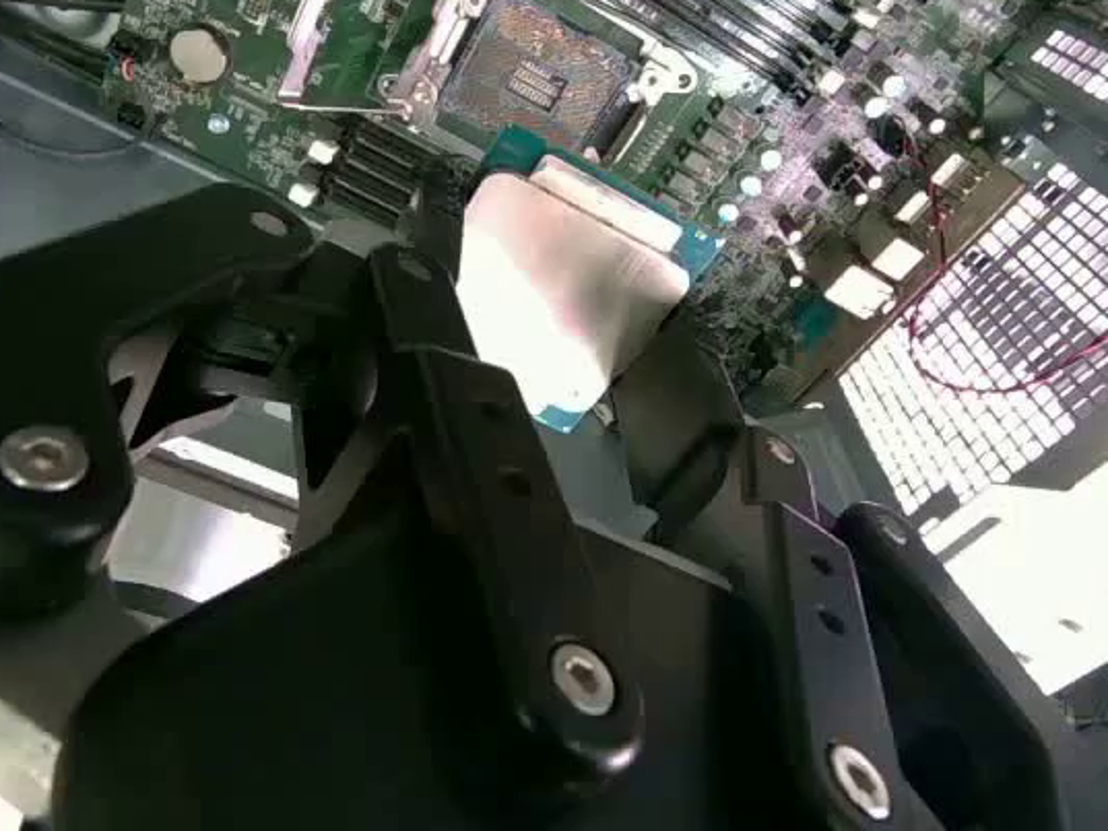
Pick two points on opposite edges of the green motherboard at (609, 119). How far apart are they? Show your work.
True span ~ 32.4 cm
Opposite edges: (122, 119), (981, 119)
Span in the image = 981 - 122 = 859 px
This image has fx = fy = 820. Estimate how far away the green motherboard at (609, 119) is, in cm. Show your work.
Depth = focal length * true span / span in the image = 820 * 32.4 / 859 = 30.9 cm
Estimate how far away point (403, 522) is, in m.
0.08
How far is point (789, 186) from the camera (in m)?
0.33
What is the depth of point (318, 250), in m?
0.11
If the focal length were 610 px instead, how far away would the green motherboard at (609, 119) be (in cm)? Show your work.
Depth = focal length * true span / span in the image = 610 * 32.4 / 859 = 23.0 cm
